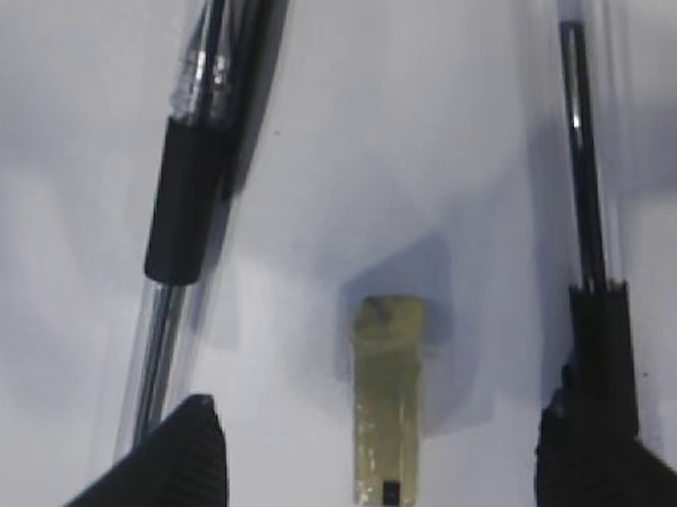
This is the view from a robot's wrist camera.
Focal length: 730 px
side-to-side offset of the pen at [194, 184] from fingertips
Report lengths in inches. That's 1.2 in left.
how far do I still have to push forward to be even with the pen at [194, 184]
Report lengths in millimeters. It's 25 mm.
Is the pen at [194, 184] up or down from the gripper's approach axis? It's up in the gripper's frame.
